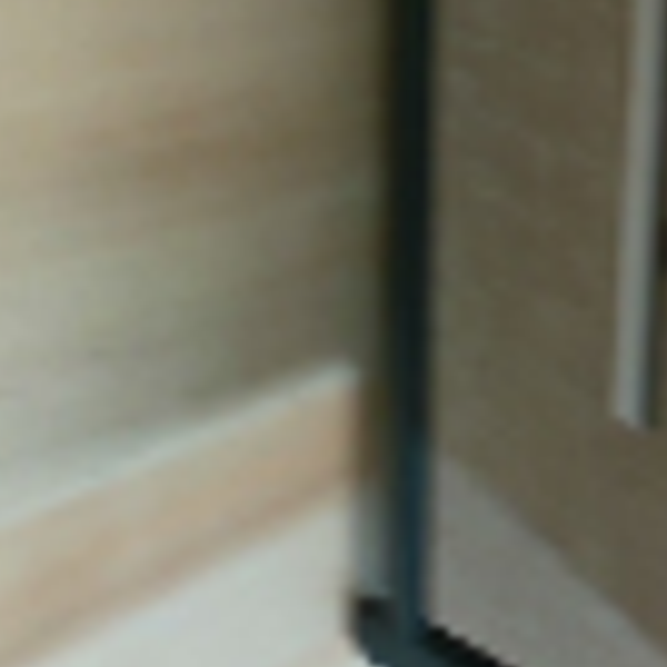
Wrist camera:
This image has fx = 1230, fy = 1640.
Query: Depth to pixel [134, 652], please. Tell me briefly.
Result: Pixel [134, 652] is at a depth of 39.7 centimeters.
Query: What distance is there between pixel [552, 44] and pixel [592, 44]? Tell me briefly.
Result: The distance of pixel [552, 44] from pixel [592, 44] is about 1.4 centimeters.
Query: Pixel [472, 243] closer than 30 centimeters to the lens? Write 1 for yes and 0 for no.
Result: 0
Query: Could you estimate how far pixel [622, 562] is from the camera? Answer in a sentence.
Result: Seen from the camera, pixel [622, 562] lies at a depth of 40.4 centimeters.
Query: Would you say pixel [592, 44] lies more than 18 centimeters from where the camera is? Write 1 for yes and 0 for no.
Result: 1
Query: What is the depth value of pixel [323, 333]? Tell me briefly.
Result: The distance between the lens and pixel [323, 333] is 44.4 centimeters.
